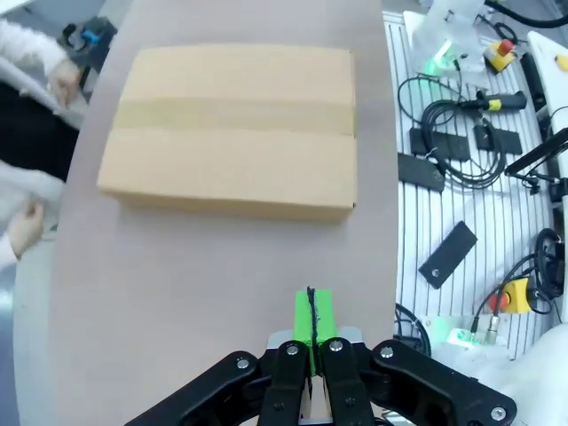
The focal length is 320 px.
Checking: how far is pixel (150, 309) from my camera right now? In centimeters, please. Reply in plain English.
Looking through the camera, pixel (150, 309) is about 47 centimeters away.

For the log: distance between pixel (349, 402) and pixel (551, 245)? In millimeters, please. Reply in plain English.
A string stretched from pixel (349, 402) to pixel (551, 245) would measure 834 millimeters.

